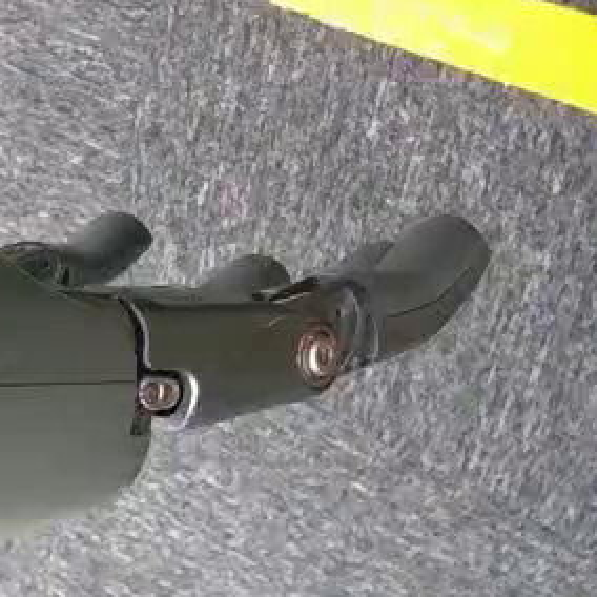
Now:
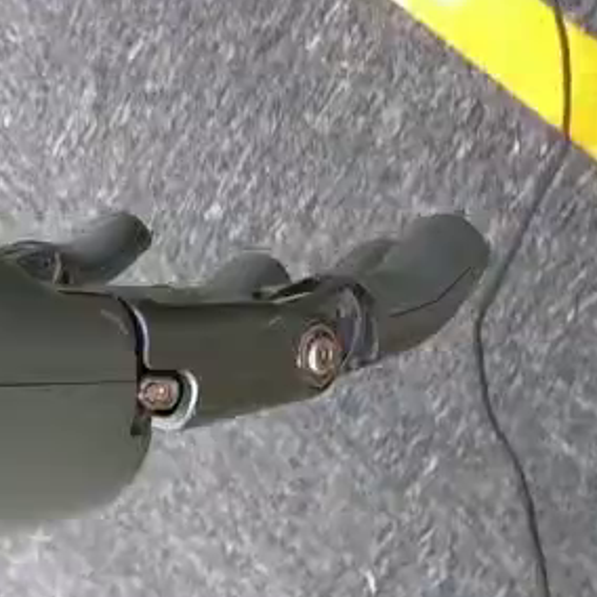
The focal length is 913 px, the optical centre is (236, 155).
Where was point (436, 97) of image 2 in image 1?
[511, 141]
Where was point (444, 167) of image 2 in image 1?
[544, 207]
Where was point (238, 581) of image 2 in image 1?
out of view
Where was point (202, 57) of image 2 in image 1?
[269, 179]
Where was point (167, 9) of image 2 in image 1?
[221, 144]
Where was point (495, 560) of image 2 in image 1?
out of view
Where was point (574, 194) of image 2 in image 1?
out of view
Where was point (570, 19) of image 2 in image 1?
out of view
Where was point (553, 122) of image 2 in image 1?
out of view
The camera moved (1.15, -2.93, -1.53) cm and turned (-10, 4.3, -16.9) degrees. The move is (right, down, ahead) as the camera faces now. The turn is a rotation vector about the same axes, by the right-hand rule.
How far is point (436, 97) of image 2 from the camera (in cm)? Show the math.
Same point in image 1: (511, 141)
Lens distortion: small
Without the rotation = (511, 141) rotated by (10, -4.3, 16.9) degrees = (457, 54)
Disparity in y = 54 - 97 = -43 px
Pixels from centre = 54 - 155 = -101 px
Depth = (focal length · move down - pixels from centre · move ahead) / disparity = (913 · (-2.93) - (-101) · (-1.53)) / (-43) = (-2675.09 - 154.53) / (-43) = -2829.62 / (-43) = 65.8 cm
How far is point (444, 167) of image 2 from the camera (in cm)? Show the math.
Same point in image 1: (544, 207)
Lens distortion: small
Without the rotation = (544, 207) rotated by (10, -4.3, 16.9) degrees = (465, 126)
Disparity in y = 126 - 167 = -41 px
Pixels from centre = 126 - 155 = -29 px
Depth = (focal length · move down - pixels from centre · move ahead) / disparity = (913 · (-2.93) - (-29) · (-1.53)) / (-41) = (-2675.09 - 44.37) / (-41) = -2719.46 / (-41) = 66.3 cm
